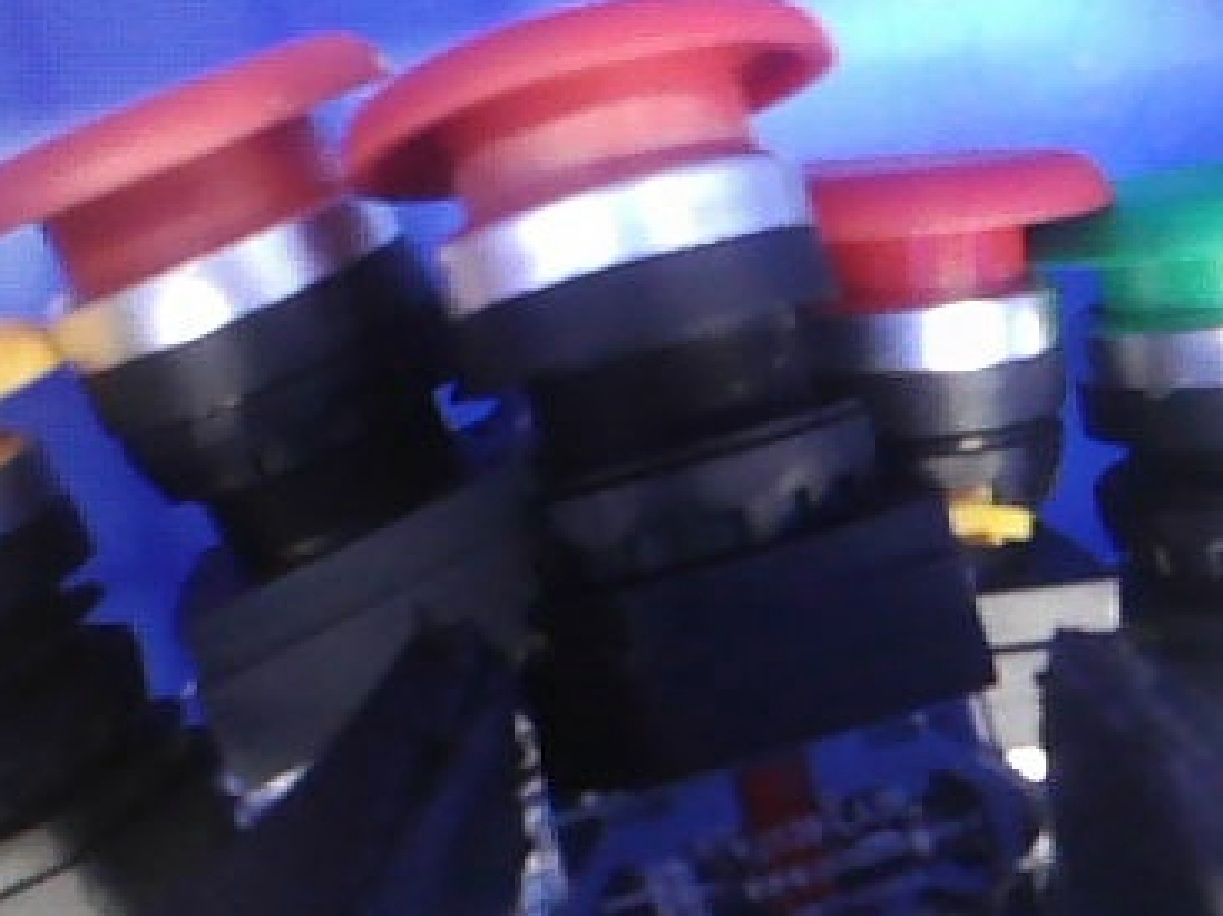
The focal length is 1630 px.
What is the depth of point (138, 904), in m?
0.132
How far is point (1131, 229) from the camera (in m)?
0.149
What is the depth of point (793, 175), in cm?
12.6
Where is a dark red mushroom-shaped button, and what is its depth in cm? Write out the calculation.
Location: (215, 162)
Endpoints: (138, 101), (200, 253)
Span in the image = √((200 - 138)² + (253 - 101)²) = 164 px
Physical span ≈ 1.2 cm
Depth = focal length · physical span / span in the image = 1630 · 1.2 / 164 = 11.9 cm
